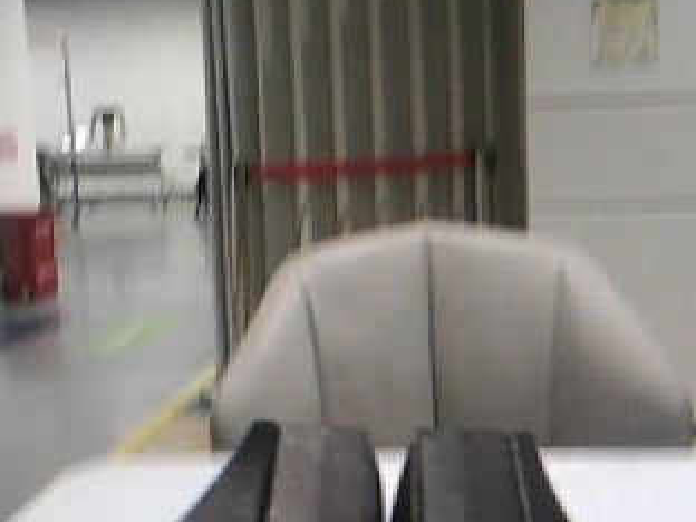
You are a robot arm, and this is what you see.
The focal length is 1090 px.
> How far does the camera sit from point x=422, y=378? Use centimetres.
About 124.4 cm from the camera.
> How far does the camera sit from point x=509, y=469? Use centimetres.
About 10.6 cm from the camera.
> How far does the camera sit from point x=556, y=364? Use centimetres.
About 119.6 cm from the camera.
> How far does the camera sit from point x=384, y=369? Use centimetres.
About 123.2 cm from the camera.
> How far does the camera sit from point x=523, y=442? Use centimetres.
About 11.2 cm from the camera.
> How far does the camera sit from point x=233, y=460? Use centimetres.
About 10.6 cm from the camera.
